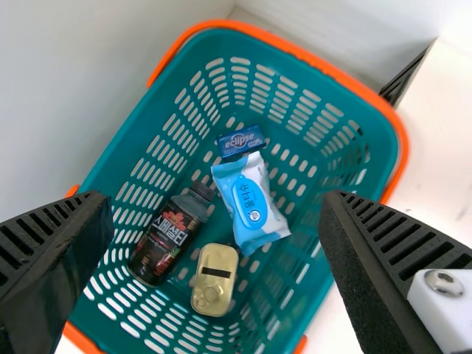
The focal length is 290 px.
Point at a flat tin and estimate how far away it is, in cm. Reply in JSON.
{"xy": [214, 279], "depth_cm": 41.5}
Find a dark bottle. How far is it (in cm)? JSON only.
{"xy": [169, 233], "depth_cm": 40.6}
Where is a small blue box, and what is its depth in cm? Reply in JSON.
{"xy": [241, 140], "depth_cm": 47.0}
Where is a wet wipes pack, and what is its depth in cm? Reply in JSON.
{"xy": [252, 200], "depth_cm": 42.0}
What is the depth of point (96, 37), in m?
0.301
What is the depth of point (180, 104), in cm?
35.3
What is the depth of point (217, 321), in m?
0.423
